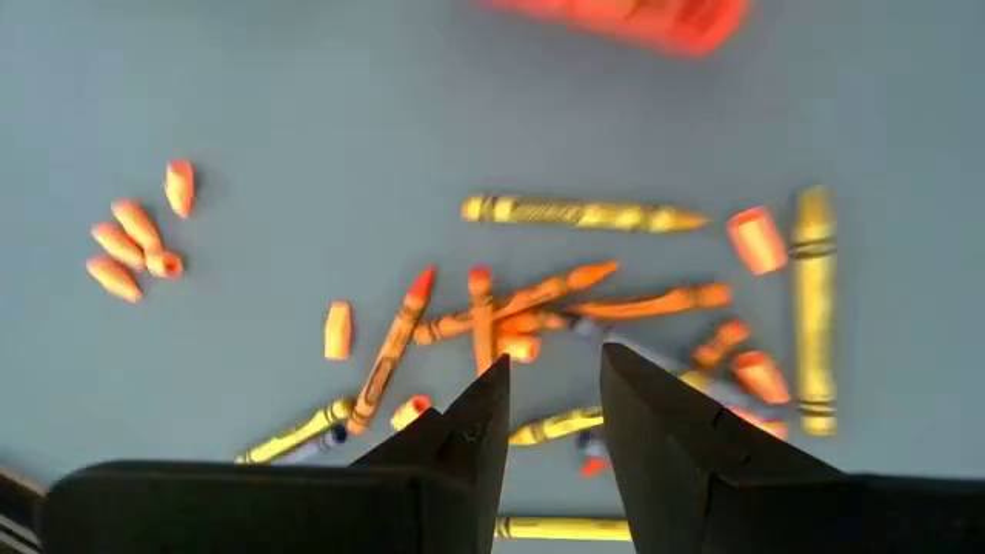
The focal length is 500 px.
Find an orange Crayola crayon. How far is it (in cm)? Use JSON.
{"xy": [108, 271], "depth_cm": 25.4}
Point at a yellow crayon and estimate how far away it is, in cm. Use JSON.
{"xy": [816, 216], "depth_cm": 17.7}
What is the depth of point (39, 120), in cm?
25.3
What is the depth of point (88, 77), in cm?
24.1
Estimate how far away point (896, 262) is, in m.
0.179
